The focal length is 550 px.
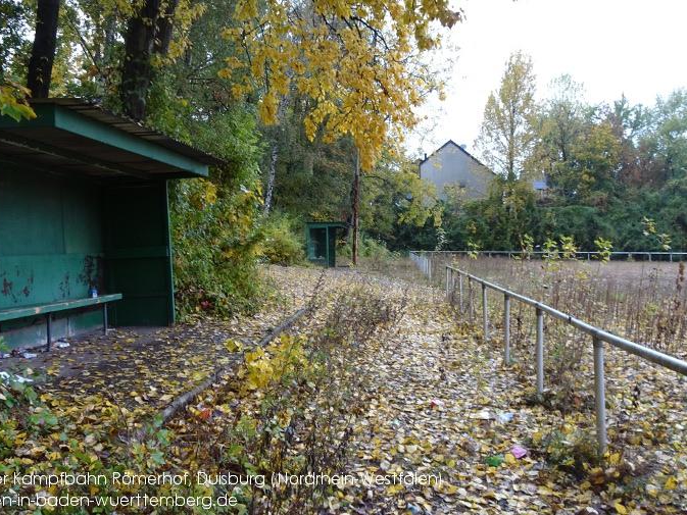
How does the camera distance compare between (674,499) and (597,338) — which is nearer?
(674,499)

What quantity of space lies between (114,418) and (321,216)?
27921 millimetres

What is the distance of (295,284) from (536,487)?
12.1m

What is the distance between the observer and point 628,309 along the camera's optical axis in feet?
31.2

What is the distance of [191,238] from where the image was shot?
9.41m

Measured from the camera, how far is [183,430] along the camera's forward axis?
4154mm

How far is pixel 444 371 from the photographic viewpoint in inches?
267

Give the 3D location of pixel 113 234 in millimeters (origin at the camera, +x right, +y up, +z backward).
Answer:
(-3542, 361, -8259)

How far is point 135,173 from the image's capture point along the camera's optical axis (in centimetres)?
776

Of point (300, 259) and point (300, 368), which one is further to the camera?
point (300, 259)

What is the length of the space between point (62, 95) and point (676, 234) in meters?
39.5

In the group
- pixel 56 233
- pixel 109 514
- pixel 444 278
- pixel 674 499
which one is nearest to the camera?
pixel 109 514

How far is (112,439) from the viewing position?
11.6ft

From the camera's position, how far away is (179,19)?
428 inches

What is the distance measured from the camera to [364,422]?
488cm

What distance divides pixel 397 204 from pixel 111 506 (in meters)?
39.8

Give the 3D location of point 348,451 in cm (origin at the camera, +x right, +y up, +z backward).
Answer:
(3, -140, -395)

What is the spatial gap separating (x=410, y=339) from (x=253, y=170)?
4.72m

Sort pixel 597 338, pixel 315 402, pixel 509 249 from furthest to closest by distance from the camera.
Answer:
pixel 509 249, pixel 315 402, pixel 597 338

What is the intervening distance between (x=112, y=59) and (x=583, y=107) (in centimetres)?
4528

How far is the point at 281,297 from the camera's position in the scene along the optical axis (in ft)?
37.9

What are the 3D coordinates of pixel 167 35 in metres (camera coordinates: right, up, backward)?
(-3.02, 3.82, -9.25)

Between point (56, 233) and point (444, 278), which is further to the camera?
point (444, 278)
